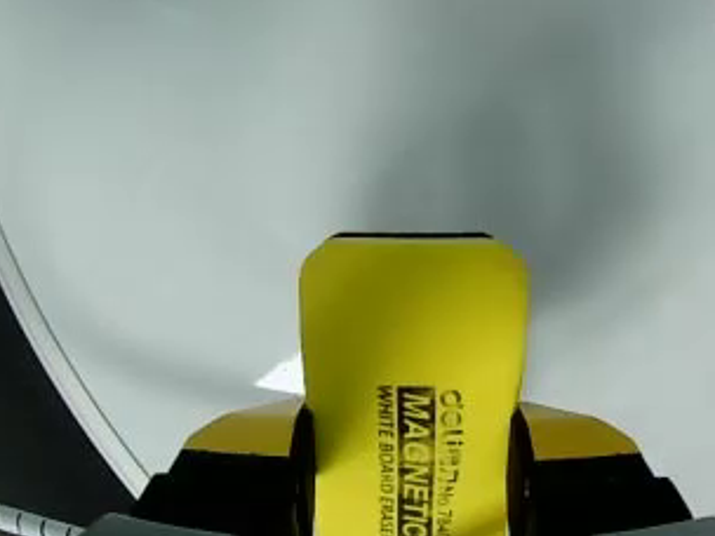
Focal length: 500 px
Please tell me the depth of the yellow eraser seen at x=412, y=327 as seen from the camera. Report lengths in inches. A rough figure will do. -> The yellow eraser seen at x=412, y=327 lies at roughly 4 in from the camera.
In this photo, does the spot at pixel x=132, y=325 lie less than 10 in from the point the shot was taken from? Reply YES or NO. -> YES
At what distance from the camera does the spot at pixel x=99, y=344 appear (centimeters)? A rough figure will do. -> The spot at pixel x=99, y=344 lies at roughly 19 cm from the camera.
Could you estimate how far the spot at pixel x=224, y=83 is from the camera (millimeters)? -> Seen from the camera, the spot at pixel x=224, y=83 lies at a depth of 167 mm.
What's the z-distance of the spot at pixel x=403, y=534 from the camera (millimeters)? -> The spot at pixel x=403, y=534 has a depth from the camera of 98 mm.
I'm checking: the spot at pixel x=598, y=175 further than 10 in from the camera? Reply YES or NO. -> NO
